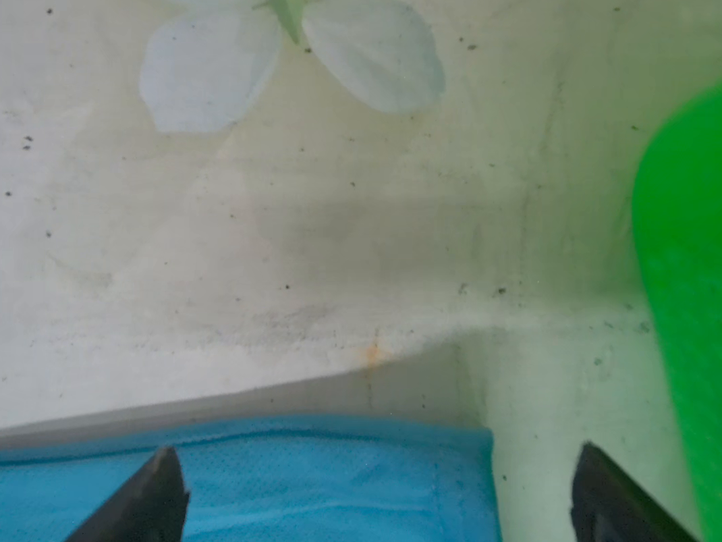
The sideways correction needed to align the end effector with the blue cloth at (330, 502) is 0.6 inches left.
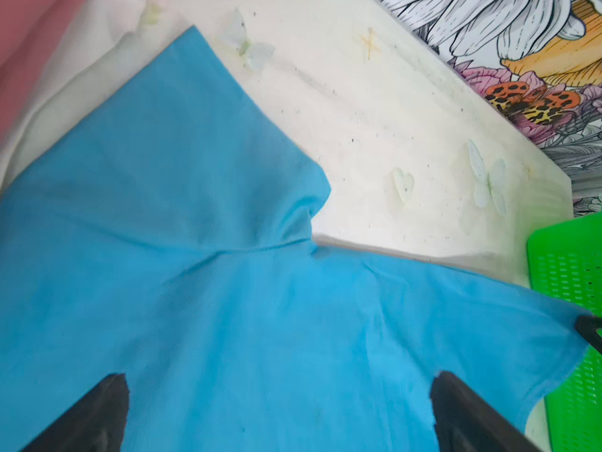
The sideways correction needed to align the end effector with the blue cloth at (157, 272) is 2.8 inches left.
